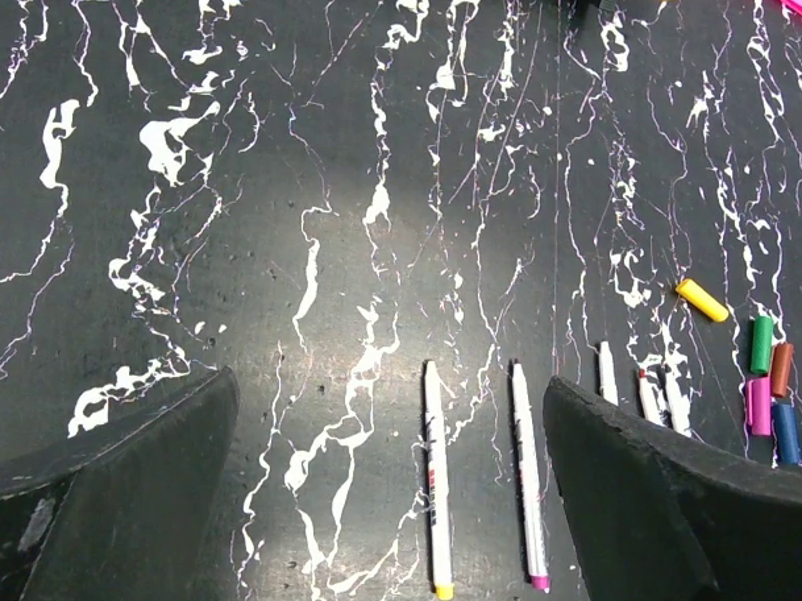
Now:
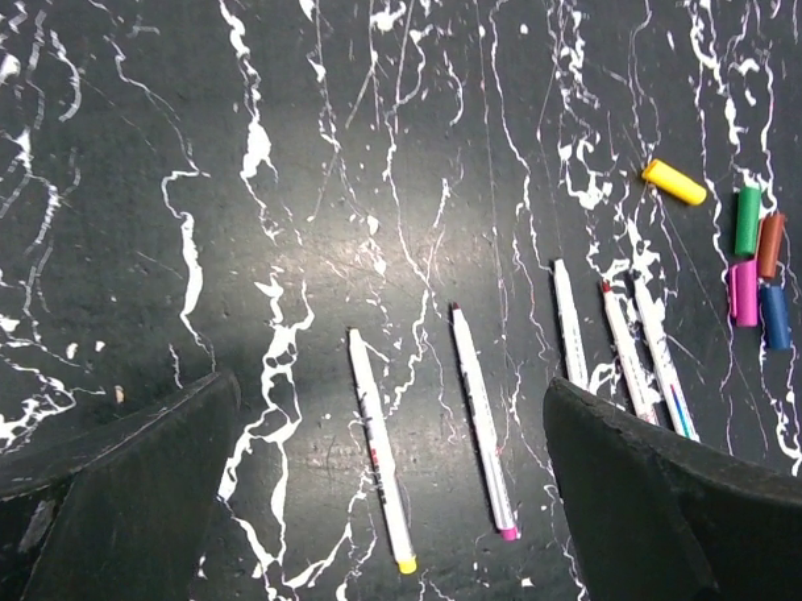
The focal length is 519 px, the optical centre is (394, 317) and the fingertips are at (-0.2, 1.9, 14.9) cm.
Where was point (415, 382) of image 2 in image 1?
[473, 421]
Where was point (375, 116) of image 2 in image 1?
[472, 200]
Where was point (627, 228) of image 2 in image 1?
[661, 329]
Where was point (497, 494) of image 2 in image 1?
[533, 540]
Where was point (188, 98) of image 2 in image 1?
[335, 156]
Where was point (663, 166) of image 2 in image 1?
[693, 285]
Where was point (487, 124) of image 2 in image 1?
[557, 224]
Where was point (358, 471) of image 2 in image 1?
[413, 491]
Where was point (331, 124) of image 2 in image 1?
[437, 198]
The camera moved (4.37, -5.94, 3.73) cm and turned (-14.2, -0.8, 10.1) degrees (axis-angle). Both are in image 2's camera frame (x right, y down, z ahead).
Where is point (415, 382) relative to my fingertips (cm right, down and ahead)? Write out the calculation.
Same point in image 1: (473, 421)
Lens distortion: small
Corrected for the turn = (473, 421) rotated by (14.2, 0.8, -10.1) degrees = (485, 276)
Shift in y = 276 - 382 = -106 px
Pixels from centre = 276 - 317 = -41 px
Depth = (focal length * move down - pixels from centre * move ahead) / shift = (519 * (-5.94) - (-41) * 3.73) / (-106) = (-3082.86 - (-152.93)) / (-106) = -2929.93 / (-106) = 27.6 cm
Right of the camera = (x - centre x) * depth / focal length = (415 - 394) * 27.6 / 519 = 1.1 cm
Down from the camera = (y - centre y) * depth / focal length = (382 - 317) * 27.6 / 519 = 3.5 cm
From the fingertips = (right, down, depth) - fingertips = (1.1, 3.5, 27.6) - (-0.2, 1.9, 14.9) = (1.3, 1.6, 12.7) cm
Would closing now pinch that exact spot? no
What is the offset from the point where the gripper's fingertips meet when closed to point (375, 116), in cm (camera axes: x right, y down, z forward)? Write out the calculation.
Same point in image 1: (472, 200)
Lens distortion: small
Corrected for the turn = (472, 200) rotated by (14.2, 0.8, -10.1) degrees = (451, 40)
Shift in x = 451 - 375 = 76 px
Pixels from centre = 451 - 394 = 57 px
Depth = (focal length * move right - pixels from centre * move ahead) / shift = (519 * 4.37 - 57 * 3.73) / 76 = (2268.03 - 212.61) / 76 = 2055.42 / 76 = 27.0 cm
Right of the camera = (x - centre x) * depth / focal length = (375 - 394) * 27.0 / 519 = -1.0 cm
Down from the camera = (y - centre y) * depth / focal length = (116 - 317) * 27.0 / 519 = -10.5 cm
From the fingertips = (right, down, depth) - fingertips = (-1.0, -10.5, 27.0) - (-0.2, 1.9, 14.9) = (-0.8, -12.4, 12.1) cm
Would closing now pinch that exact spot? no
